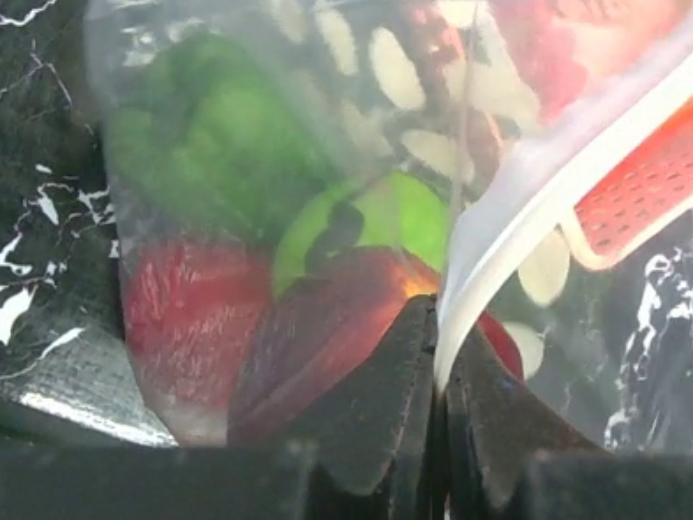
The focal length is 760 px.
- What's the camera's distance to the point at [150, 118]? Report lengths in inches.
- Somewhere near 13.7 in.
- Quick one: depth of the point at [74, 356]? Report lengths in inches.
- Roughly 13.4 in.
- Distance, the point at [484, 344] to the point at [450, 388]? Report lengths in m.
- They're about 0.016 m apart.
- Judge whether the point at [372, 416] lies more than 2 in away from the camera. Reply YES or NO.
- YES
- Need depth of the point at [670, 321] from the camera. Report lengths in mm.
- About 478 mm from the camera.
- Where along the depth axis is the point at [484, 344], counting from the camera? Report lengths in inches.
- That's 4.5 in.
